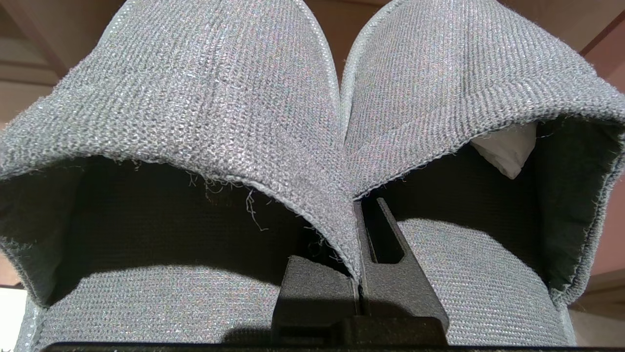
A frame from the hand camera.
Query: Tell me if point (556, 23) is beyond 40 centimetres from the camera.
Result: Yes
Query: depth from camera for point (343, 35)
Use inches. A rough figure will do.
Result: 40
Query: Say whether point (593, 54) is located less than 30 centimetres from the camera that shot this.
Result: No
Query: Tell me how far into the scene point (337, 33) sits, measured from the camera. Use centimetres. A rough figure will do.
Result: 103
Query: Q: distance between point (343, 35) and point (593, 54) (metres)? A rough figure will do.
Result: 0.65
